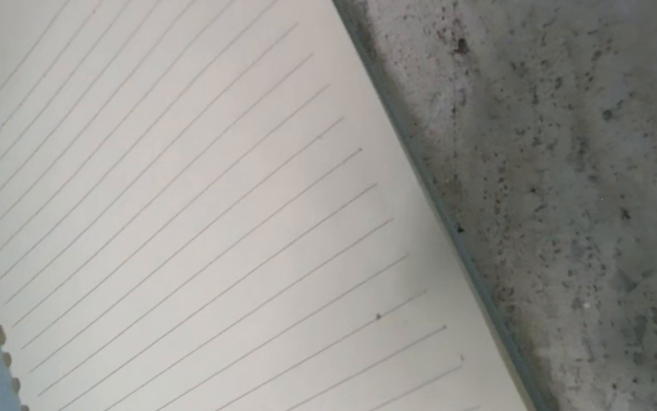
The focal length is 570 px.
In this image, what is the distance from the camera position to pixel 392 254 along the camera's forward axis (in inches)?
5.16

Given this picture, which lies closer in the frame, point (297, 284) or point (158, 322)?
point (297, 284)

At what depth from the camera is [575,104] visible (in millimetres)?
103

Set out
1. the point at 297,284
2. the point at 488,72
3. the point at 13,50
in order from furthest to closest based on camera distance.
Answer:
the point at 13,50 > the point at 297,284 > the point at 488,72

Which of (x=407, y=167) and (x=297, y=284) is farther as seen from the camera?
(x=297, y=284)

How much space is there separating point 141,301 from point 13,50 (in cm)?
9.6

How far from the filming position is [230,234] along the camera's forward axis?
0.16 m

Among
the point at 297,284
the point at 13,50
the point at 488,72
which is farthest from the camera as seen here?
the point at 13,50

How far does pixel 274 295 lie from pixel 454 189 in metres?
0.06

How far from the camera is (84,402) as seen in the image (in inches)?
8.36

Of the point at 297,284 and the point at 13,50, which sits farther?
the point at 13,50

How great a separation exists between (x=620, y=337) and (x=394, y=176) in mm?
56

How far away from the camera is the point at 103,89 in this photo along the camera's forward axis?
19.0cm

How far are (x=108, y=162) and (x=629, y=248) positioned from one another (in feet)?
0.51

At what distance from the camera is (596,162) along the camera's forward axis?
0.10m

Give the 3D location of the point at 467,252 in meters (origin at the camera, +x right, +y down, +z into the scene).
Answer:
(0.031, 0.009, 0.123)

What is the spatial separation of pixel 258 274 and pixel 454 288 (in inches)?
2.26

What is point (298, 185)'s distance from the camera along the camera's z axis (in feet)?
0.48

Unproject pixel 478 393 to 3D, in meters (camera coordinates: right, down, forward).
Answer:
(0.033, 0.037, 0.122)

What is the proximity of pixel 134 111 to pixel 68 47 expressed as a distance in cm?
3.6

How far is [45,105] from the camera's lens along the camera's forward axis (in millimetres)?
208

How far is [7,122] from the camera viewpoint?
0.729 ft

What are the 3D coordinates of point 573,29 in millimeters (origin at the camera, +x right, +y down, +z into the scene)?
(48, -32, 102)
